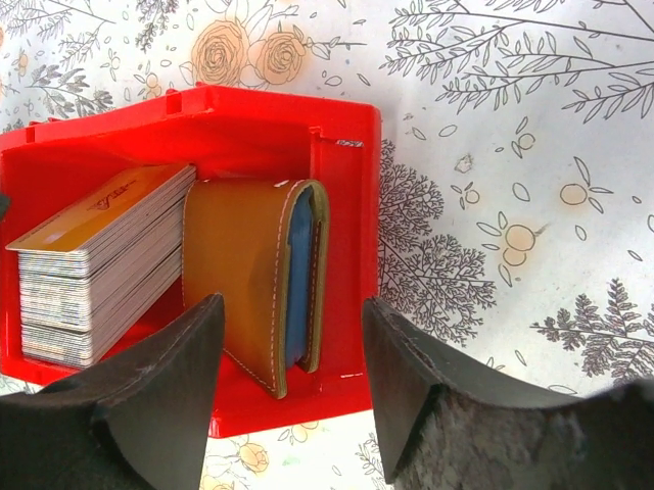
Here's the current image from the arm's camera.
How should I move, left or right, to get my gripper in line with the brown card holder seen at x=255, y=276?
left

How far is the red bin seen at x=194, y=112 in front of your fingers, counting only the gripper's forward direction? (in centimetres) Digits only.
4.9

The red bin seen at x=194, y=112: left or right of the hand?
left

